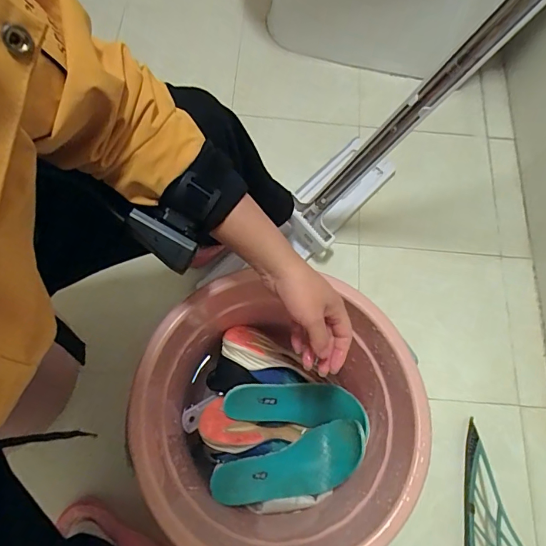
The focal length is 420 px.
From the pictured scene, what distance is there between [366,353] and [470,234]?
0.474 m

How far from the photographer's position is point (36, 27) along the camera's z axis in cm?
16.8

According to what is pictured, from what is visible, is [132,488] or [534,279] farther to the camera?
[534,279]

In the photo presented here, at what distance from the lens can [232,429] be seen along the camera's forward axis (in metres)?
0.592

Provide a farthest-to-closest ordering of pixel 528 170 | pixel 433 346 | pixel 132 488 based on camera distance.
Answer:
pixel 528 170
pixel 433 346
pixel 132 488

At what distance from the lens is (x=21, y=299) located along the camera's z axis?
28.0 centimetres

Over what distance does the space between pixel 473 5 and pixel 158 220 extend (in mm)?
868

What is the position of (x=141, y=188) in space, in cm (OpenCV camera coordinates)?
(-11.7, -7.5, 37.8)

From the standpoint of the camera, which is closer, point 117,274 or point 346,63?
point 117,274

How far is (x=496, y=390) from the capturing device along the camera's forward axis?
0.778m

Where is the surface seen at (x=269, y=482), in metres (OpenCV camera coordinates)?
(-0.004, 0.290, 0.585)

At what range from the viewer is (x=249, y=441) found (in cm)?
58.9

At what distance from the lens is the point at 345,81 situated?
108.5cm

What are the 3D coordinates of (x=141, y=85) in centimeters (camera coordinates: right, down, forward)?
(-10.8, -15.4, 34.8)

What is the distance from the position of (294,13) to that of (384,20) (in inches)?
10.24

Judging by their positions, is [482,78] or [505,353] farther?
[482,78]

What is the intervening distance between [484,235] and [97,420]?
2.737 ft

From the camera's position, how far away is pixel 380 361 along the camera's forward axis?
53.5 cm

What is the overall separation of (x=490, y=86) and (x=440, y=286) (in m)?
0.543

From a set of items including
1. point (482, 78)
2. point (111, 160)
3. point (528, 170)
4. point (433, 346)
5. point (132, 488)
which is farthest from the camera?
point (482, 78)

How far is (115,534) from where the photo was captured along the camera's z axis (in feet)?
2.107

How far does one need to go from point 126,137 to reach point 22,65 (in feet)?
0.597

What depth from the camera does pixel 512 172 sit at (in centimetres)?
95.6
